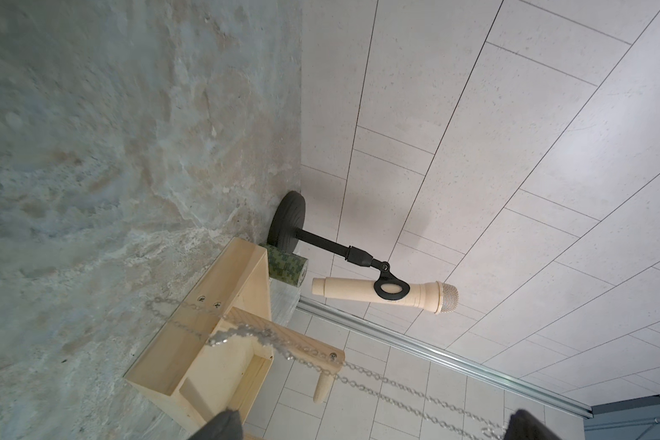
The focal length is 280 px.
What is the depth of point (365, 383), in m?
0.77
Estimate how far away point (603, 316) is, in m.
0.57
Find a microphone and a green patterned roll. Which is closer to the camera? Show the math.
Microphone: pixel (433, 297), depth ≈ 43.0 cm
Green patterned roll: pixel (287, 265), depth ≈ 36.3 cm
Depths: 36.3 < 43.0
Closer: green patterned roll
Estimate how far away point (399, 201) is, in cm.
49.5
